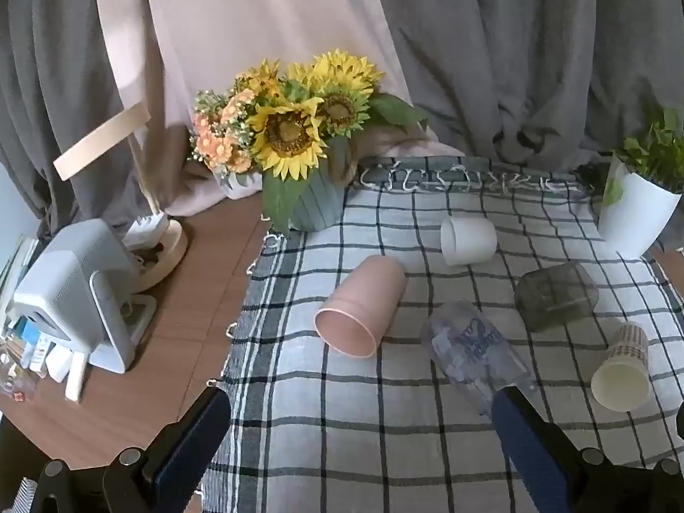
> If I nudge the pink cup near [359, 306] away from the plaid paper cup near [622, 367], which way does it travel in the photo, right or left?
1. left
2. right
1
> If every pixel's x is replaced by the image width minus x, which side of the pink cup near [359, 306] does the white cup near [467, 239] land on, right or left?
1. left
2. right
1
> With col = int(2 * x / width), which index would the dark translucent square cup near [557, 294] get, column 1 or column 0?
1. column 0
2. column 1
2
